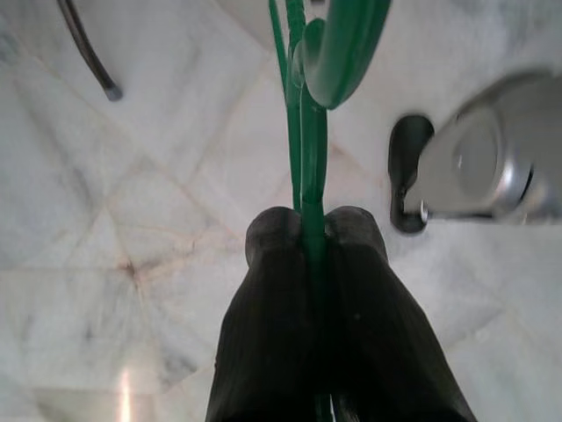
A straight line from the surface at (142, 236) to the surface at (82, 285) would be 20.1 cm long.
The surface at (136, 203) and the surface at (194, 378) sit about 38.7 cm from each other.
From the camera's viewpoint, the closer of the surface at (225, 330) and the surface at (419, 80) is the surface at (225, 330).
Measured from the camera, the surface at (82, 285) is 76.2 cm away.
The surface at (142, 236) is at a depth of 70.0 cm.
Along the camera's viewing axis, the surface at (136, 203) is 68.3 cm out.
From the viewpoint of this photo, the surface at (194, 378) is 74.1 cm away.
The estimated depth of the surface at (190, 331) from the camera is 71.8 cm.
